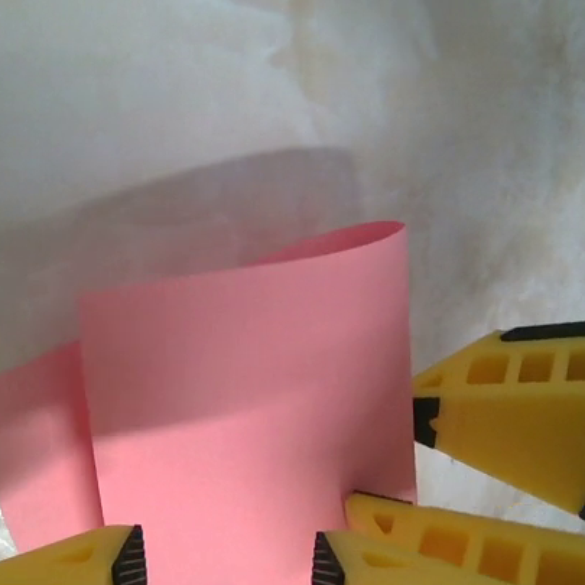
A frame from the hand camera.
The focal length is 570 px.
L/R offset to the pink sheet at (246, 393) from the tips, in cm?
0.3 centimetres right

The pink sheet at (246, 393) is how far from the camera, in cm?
12.1 centimetres

